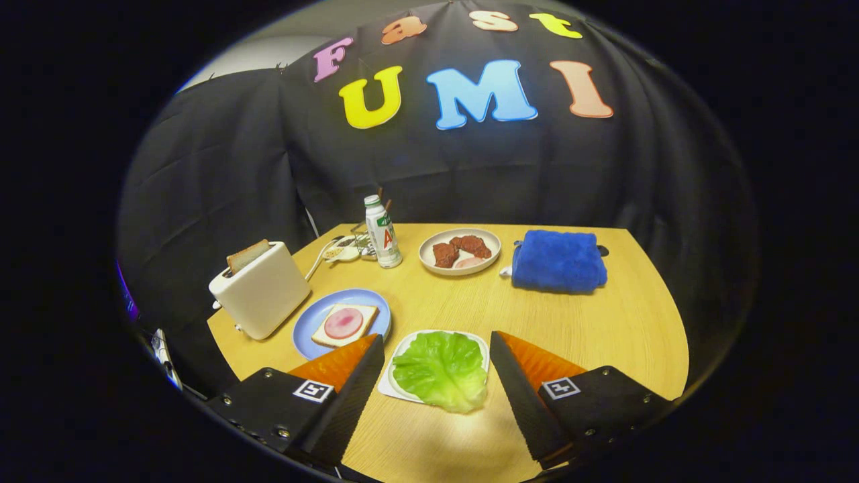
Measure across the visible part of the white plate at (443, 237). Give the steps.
Real span ~ 20.4 cm
Opposite edges: (419, 251), (499, 251)
Apparent span = 499 - 419 = 80 px
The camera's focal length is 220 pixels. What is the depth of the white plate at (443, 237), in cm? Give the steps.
Depth = focal length * real span / apparent span = 220 * 20.4 / 80 = 56.1 cm
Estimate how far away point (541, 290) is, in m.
0.37
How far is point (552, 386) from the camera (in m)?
0.06
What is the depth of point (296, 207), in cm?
100.6
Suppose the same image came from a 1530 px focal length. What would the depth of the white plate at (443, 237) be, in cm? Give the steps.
Depth = focal length * real span / apparent span = 1530 * 20.4 / 80 = 390.1 cm
